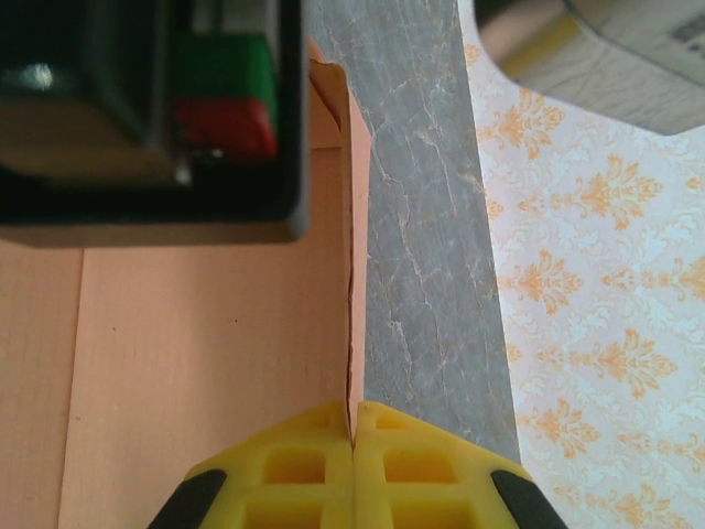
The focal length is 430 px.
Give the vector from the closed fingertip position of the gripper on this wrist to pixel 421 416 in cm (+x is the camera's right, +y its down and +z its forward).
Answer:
(4.4, 7.1, 20.2)

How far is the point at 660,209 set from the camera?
1.066 feet

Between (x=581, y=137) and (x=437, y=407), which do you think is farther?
(x=581, y=137)

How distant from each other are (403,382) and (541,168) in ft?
0.738

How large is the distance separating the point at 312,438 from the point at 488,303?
329 mm

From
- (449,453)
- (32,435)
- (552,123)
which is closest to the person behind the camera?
(449,453)

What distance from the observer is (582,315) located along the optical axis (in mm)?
377

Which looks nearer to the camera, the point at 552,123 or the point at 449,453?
the point at 449,453

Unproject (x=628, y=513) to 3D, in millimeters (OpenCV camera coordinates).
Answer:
(247, 229, 388)

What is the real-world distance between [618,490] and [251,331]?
41.3 cm

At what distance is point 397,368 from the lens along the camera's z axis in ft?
0.910

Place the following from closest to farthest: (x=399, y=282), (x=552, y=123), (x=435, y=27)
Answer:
(x=399, y=282), (x=435, y=27), (x=552, y=123)

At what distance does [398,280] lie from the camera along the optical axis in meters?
0.282

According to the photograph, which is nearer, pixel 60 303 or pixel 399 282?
pixel 60 303

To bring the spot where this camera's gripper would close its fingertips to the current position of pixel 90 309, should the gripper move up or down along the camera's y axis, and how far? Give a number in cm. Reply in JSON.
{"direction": "up", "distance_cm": 1.9}

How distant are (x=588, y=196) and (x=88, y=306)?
0.358 metres

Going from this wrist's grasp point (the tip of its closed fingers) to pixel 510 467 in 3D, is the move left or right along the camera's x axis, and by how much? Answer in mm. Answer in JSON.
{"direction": "right", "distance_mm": 23}

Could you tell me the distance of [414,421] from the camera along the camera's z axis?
8.0 centimetres

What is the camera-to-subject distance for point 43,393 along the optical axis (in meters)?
0.136

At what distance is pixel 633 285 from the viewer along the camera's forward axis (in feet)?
1.138

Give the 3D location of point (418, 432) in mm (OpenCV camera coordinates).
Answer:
(11, 30, 76)

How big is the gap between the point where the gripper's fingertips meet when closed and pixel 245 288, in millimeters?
69

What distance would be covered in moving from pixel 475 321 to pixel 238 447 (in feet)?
1.026

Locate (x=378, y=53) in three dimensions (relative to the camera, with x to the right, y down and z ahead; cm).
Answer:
(1.4, -13.4, 27.8)

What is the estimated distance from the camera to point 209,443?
0.138 metres

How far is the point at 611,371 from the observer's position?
37.2cm

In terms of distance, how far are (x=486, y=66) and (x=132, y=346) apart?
36.8cm
